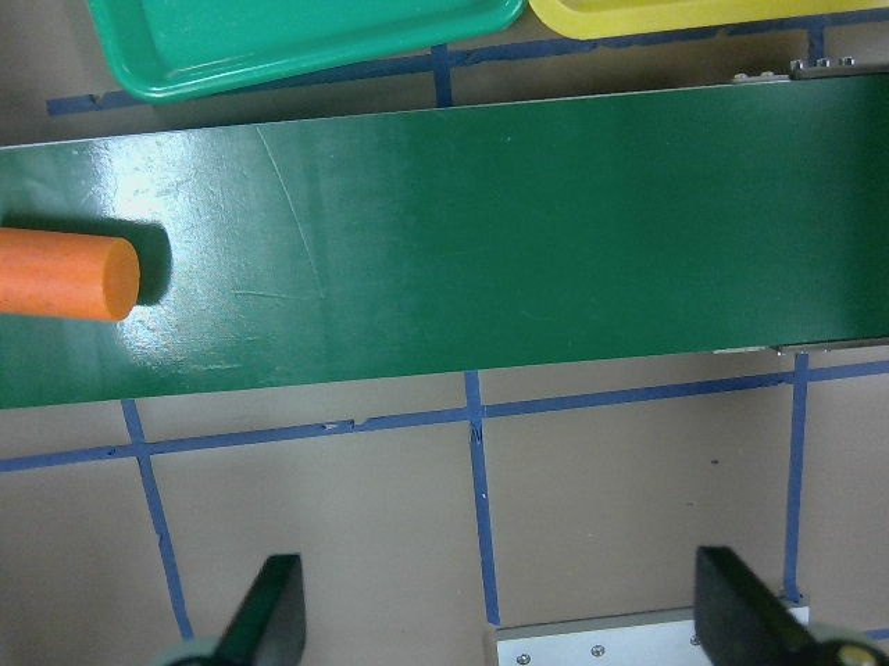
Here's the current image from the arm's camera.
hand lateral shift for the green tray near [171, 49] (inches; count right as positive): -7.2
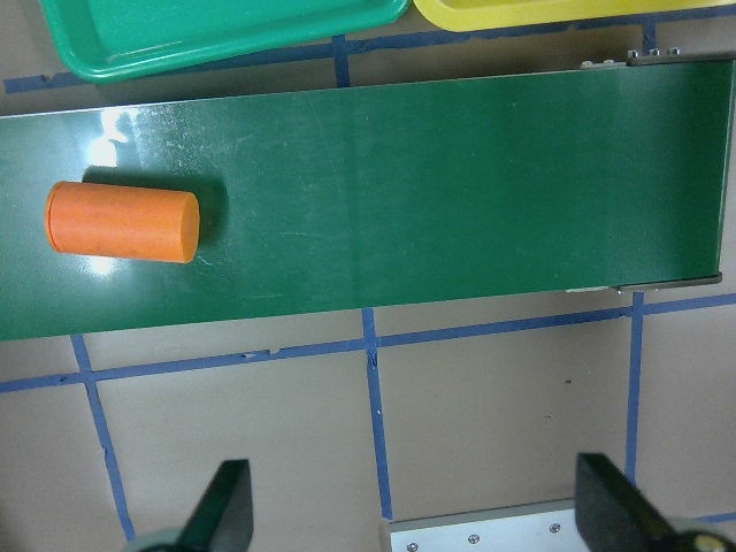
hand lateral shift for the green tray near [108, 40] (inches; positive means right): -8.0
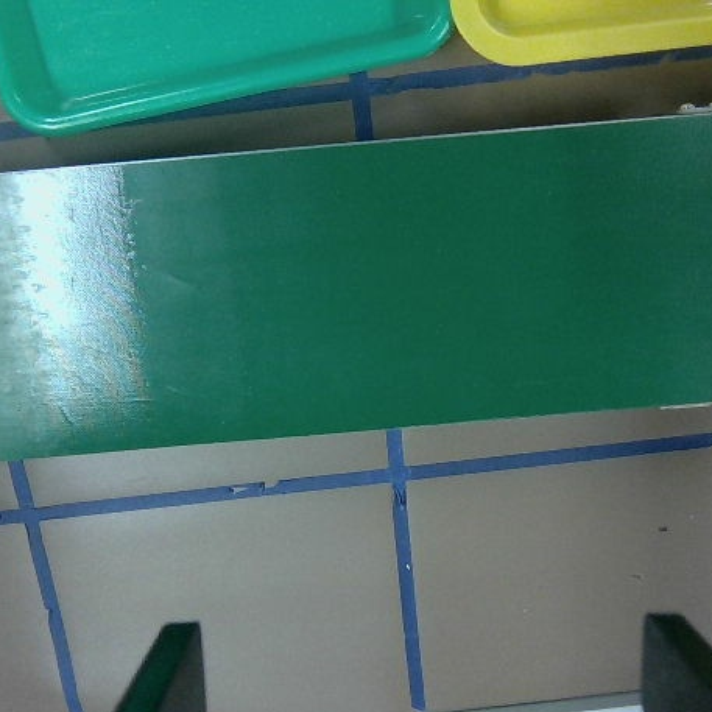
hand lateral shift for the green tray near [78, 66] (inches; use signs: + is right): -6.8
